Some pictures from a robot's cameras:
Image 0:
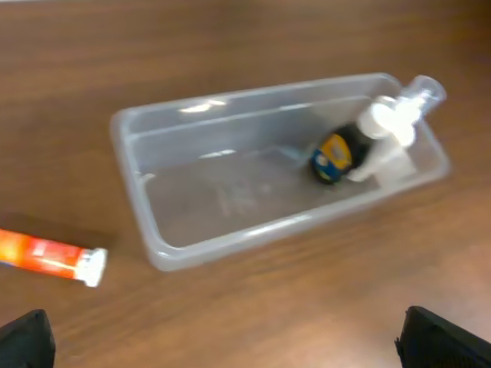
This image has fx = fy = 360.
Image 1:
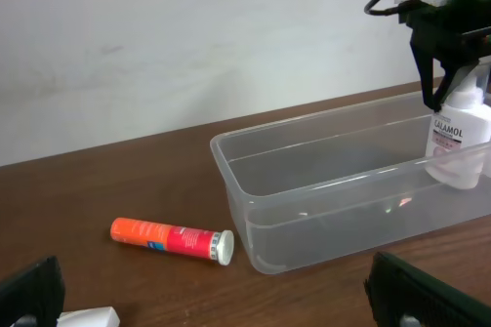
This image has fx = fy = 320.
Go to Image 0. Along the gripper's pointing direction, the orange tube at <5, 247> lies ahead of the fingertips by 7.2 inches.
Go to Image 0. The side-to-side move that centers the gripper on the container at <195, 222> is 1.4 inches to the left.
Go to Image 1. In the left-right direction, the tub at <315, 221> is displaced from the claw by 3.5 inches to the right.
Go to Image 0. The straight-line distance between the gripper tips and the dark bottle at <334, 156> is 13.4 inches.
